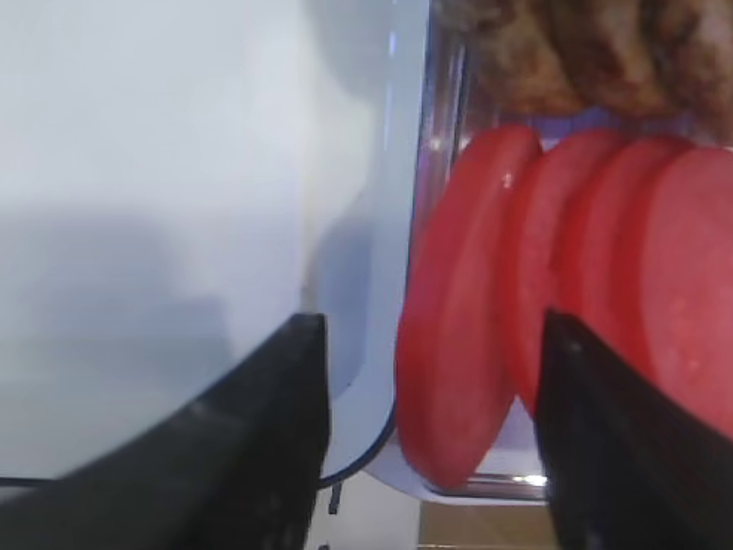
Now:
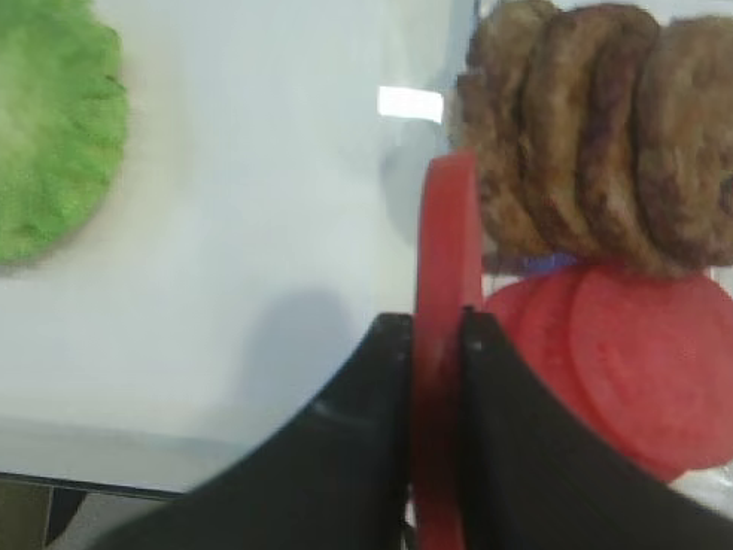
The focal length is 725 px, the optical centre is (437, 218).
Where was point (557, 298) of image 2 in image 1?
[590, 181]
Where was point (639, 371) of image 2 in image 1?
[708, 286]
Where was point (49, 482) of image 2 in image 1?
out of view
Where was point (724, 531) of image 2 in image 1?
on the gripper
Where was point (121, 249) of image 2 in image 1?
out of view
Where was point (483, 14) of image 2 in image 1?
out of view
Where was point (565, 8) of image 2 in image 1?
out of view
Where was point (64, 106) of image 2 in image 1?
out of view
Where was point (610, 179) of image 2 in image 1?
out of view
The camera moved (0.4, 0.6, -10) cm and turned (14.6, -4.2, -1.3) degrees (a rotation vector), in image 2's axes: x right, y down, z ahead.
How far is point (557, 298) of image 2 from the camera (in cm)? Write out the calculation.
In image 1: (590, 181)
Lens distortion: small
Without the rotation = (590, 181) rotated by (-14.6, 4.2, 1.3) degrees = (649, 373)
Parallax in x = 649 - 557 = 92 px
Pixels from centre = 649 - 437 = 212 px
Depth = (focal length × move right - pixels from centre × move ahead) / parallax = (725 × 0.4 - 212 × (-10)) / 92 = (290 - (-2120)) / 92 = 2410 / 92 = 26.2 cm
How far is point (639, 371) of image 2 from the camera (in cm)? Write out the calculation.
In image 1: (708, 286)
Lens distortion: small
Without the rotation = (708, 286) rotated by (-14.6, 4.2, 1.3) degrees = (786, 494)
Parallax in x = 786 - 639 = 147 px
Pixels from centre = 786 - 437 = 349 px
Depth = (focal length × move right - pixels from centre × move ahead) / parallax = (725 × 0.4 - 349 × (-10)) / 147 = (290 - (-3490)) / 147 = 3780 / 147 = 25.7 cm
